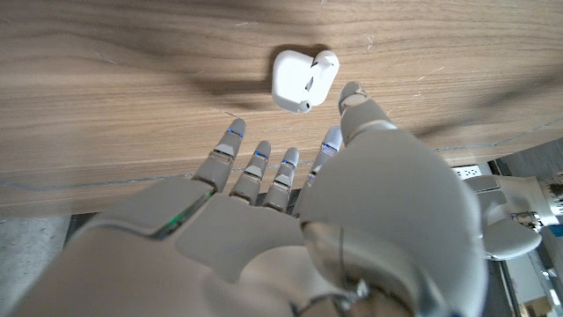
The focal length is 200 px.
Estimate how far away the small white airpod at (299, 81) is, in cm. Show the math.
True size: about 5.3 cm
Edges: (273, 81), (332, 81)
Size in pixels = 332 - 273 = 59 px
Distance from the camera = focal length * true size / size in pixels = 200 * 5.3 / 59 = 18.0 cm
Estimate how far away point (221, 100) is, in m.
0.207
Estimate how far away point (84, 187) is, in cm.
37.5
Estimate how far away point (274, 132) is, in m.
0.286
